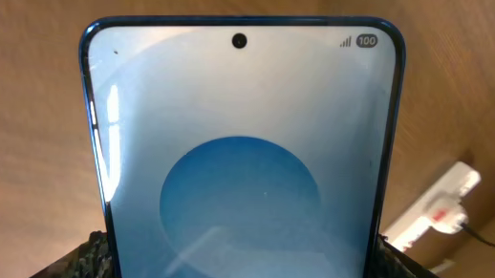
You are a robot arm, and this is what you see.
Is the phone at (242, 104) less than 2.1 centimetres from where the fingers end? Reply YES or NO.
NO
